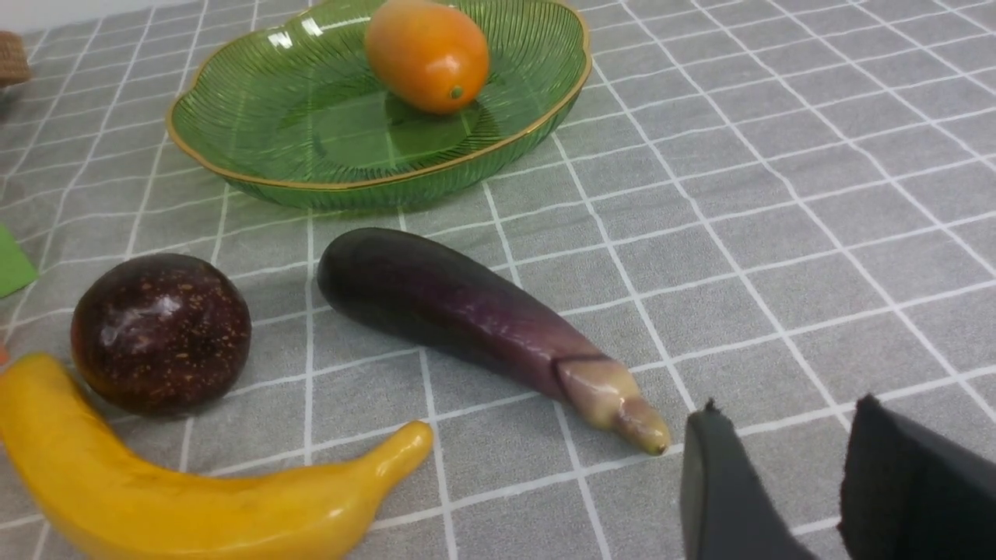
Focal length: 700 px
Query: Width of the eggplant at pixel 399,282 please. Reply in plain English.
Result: 34 millimetres
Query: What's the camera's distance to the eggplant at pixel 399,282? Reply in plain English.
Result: About 281 millimetres.
